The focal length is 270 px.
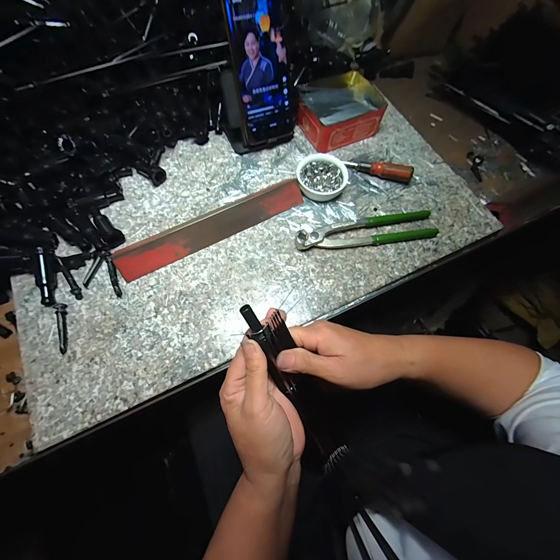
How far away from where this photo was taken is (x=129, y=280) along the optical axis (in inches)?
13.26

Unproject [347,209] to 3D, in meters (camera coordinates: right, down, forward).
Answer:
(0.100, -0.104, 0.395)

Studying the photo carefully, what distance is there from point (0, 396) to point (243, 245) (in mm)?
327

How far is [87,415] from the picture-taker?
0.279 m

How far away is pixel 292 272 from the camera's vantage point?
0.351 metres

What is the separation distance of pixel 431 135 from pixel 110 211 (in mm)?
579

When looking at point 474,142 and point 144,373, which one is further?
point 474,142

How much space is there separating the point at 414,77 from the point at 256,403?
2.297 feet

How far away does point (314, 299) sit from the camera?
339mm

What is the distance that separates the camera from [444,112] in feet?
1.739

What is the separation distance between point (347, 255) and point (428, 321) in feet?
2.100

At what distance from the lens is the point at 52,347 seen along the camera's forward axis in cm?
30.4

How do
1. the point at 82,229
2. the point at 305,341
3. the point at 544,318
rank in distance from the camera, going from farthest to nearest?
the point at 544,318, the point at 82,229, the point at 305,341

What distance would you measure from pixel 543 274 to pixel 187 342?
1101mm

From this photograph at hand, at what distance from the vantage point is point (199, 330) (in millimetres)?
318

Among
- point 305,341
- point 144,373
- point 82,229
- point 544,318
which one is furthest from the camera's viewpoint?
point 544,318

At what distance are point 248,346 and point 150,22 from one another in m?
0.506

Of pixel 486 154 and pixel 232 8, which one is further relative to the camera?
pixel 486 154

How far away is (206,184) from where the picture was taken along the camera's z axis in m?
0.403

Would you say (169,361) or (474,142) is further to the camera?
(474,142)

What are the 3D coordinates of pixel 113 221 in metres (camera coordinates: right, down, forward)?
(-0.230, -0.080, 0.370)

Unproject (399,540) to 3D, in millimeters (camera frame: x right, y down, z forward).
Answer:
(96, 210, 217)

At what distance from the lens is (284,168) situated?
16.60 inches
